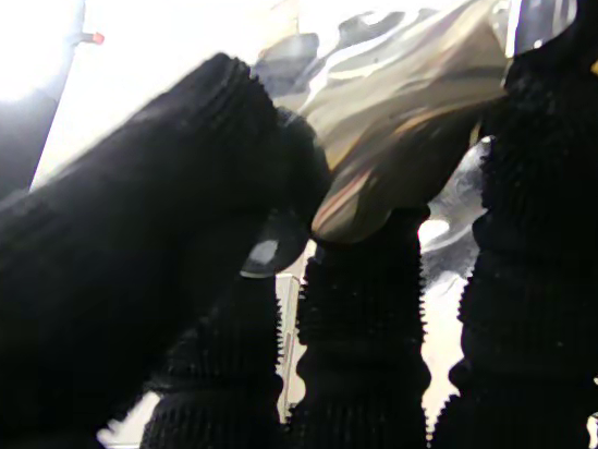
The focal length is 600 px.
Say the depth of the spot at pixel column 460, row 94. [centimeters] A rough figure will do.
The z-distance from the camera to the spot at pixel column 460, row 94 is 11 cm.
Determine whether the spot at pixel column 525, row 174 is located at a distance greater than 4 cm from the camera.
Yes
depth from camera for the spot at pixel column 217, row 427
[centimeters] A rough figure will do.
The depth of the spot at pixel column 217, row 427 is 11 cm.
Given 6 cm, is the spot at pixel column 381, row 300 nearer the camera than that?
No
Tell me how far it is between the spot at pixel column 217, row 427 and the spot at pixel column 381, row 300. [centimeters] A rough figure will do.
The direct distance between the spot at pixel column 217, row 427 and the spot at pixel column 381, row 300 works out to 4 cm.
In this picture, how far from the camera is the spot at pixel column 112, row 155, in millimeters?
The spot at pixel column 112, row 155 sits 66 mm from the camera.
